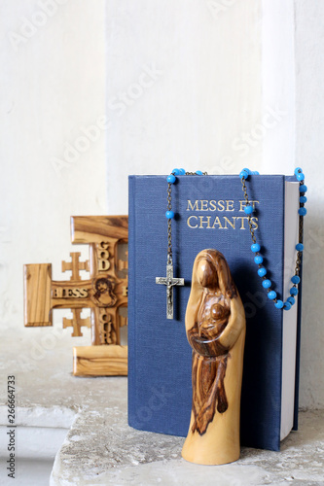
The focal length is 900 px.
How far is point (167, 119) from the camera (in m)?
0.831
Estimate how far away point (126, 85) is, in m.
0.831
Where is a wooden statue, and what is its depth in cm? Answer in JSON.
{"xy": [215, 361], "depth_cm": 59.6}
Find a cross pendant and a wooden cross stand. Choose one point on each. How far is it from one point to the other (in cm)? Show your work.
Cross pendant: at (169, 288), depth ≈ 63.1 cm
Wooden cross stand: at (87, 294), depth ≈ 80.0 cm
Difference in the image plane ≈ 7.3 cm
Depth difference = 80.0 - 63.1 = 16.9 cm
Distance = sqrt(difference in the image plane^2 + depth difference^2) = sqrt(7.3^2 + 16.9^2) = 18.4 cm
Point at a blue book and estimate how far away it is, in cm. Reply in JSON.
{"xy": [263, 319], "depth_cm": 62.1}
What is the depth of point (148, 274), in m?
0.644
